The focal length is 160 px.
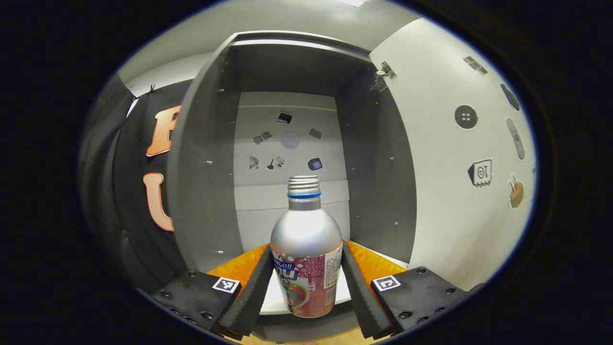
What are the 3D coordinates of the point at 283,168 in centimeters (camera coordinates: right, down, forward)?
(-8.0, -2.1, 46.7)

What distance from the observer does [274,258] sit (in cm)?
11.1

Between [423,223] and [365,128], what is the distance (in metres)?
0.315

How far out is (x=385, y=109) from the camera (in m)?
0.305

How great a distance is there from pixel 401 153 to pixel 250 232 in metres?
0.455

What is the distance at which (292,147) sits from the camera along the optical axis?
48.7 centimetres

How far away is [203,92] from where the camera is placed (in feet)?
0.502

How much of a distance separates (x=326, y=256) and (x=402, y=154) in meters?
0.279

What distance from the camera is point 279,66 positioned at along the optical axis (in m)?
0.325

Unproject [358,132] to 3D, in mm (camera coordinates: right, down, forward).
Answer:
(146, -142, 432)

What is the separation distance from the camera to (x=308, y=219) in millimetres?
113

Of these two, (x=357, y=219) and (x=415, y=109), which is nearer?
(x=415, y=109)

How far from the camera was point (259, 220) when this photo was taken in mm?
414

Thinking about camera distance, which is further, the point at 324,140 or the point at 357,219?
the point at 324,140

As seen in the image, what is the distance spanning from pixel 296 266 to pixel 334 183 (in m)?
0.411

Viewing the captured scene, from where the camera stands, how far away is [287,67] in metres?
0.334

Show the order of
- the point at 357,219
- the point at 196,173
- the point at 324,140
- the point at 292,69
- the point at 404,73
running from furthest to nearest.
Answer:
the point at 324,140, the point at 357,219, the point at 292,69, the point at 404,73, the point at 196,173

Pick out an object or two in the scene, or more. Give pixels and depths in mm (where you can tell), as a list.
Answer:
- silver bottle (306, 258): 98 mm
- open grey cabinet (206, 191): 201 mm
- door (455, 191)
